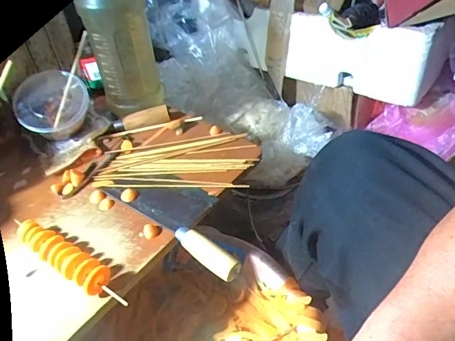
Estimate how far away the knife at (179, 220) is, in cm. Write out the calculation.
Edge pixels: (137, 190), (240, 271)
True size across the view ≈ 18.9 cm
Size in pixels = √((240 - 137)² + (271 - 190)²) = 131 px
Focal length ≈ 390 px
Distance from the camera = focal length × true size / size in pixels = 390 × 18.9 / 131 = 56.3 cm
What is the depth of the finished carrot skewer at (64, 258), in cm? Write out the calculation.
Edge pixels: (15, 222), (126, 301)
True size across the view ≈ 17.2 cm
Size in pixels = √((126 - 15)² + (301 - 222)²) = 136 px
Distance from the camera = focal length × true size / size in pixels = 390 × 17.2 / 136 = 49.3 cm
